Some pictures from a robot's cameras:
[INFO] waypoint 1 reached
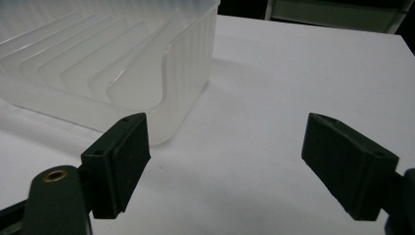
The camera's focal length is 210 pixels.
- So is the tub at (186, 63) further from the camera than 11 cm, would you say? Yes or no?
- yes
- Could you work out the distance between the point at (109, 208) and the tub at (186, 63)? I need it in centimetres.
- 13.0 cm
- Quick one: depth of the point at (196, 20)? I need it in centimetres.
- 17.0 cm
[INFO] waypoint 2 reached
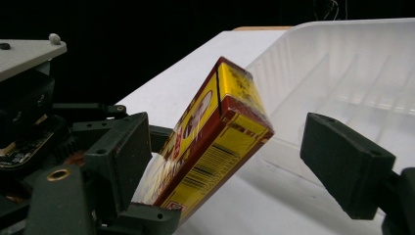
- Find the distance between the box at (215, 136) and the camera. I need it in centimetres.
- 8.9 cm
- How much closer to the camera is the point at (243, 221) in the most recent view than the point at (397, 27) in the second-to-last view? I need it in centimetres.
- 108.9 cm
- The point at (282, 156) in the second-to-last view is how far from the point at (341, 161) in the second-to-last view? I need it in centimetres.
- 11.5 cm
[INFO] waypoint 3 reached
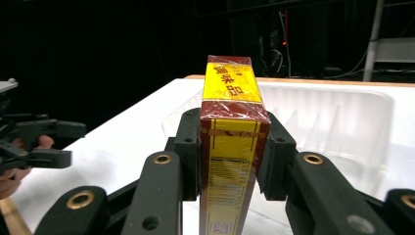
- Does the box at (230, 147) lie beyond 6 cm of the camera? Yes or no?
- yes
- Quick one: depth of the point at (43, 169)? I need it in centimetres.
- 41.6 cm
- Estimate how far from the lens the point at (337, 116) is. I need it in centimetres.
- 25.1 cm
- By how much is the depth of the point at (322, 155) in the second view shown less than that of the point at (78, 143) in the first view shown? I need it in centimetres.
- 11.5 cm
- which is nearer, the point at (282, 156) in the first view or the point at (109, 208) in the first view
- the point at (109, 208) in the first view
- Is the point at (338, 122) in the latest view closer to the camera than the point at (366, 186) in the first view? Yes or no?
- no
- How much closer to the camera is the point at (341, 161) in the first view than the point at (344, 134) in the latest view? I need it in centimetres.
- 18.0 cm
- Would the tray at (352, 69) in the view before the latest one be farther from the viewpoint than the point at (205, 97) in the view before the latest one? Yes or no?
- yes
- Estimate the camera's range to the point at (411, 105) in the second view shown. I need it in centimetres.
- 20.5 cm
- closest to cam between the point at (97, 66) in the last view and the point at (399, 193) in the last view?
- the point at (399, 193) in the last view
